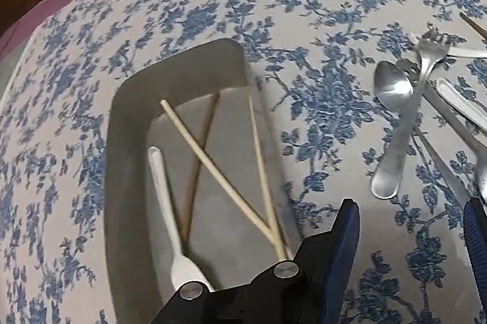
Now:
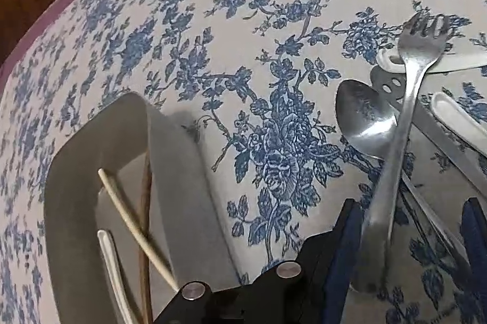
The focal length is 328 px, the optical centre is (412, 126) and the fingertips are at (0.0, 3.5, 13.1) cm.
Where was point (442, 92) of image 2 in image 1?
[443, 79]
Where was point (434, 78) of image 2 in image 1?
[438, 71]
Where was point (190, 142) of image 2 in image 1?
[256, 90]
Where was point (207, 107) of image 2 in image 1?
[269, 69]
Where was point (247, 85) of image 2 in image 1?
[304, 59]
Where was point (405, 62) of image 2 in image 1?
[421, 58]
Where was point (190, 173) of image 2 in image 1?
[254, 111]
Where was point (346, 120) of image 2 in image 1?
[381, 86]
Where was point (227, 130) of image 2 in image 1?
[285, 86]
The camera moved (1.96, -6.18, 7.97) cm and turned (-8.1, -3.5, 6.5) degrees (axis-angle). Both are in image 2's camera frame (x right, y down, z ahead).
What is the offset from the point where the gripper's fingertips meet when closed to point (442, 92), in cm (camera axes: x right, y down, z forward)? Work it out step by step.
In image 1: (443, 79)
Lens distortion: small
Corrected for the turn = (443, 79) rotated by (8.1, 3.5, -6.5) degrees = (456, 25)
Parallax in y = 25 - 92 = -67 px
Pixels from centre = 25 - 126 = -101 px
Depth = (focal length · move down - pixels from centre · move ahead) / parallax = (328 · (-6.18) - (-101) · 7.97) / (-67) = (-2027.04 - (-804.97)) / (-67) = -1222.07 / (-67) = 18.2 cm
Right of the camera = (x - centre x) · depth / focal length = (442 - 412) · 18.2 / 328 = 1.7 cm
Down from the camera = (y - centre y) · depth / focal length = (92 - 126) · 18.2 / 328 = -1.9 cm
From the fingertips = (right, down, depth) - fingertips = (1.7, -1.9, 18.2) - (0.0, 3.5, 13.1) = (1.7, -5.4, 5.1) cm
Between the fingers? no
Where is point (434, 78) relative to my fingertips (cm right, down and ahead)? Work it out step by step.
In image 1: (438, 71)
Lens distortion: small
Corrected for the turn = (438, 71) rotated by (8.1, 3.5, -6.5) degrees = (450, 17)
Parallax in y = 17 - 78 = -61 px
Pixels from centre = 17 - 126 = -109 px
Depth = (focal length · move down - pixels from centre · move ahead) / parallax = (328 · (-6.18) - (-109) · 7.97) / (-61) = (-2027.04 - (-868.73)) / (-61) = -1158.31 / (-61) = 19.0 cm
Right of the camera = (x - centre x) · depth / focal length = (434 - 412) · 19.0 / 328 = 1.3 cm
Down from the camera = (y - centre y) · depth / focal length = (78 - 126) · 19.0 / 328 = -2.8 cm
From the fingertips = (right, down, depth) - fingertips = (1.3, -2.8, 19.0) - (0.0, 3.5, 13.1) = (1.3, -6.3, 5.9) cm
Between the fingers? no
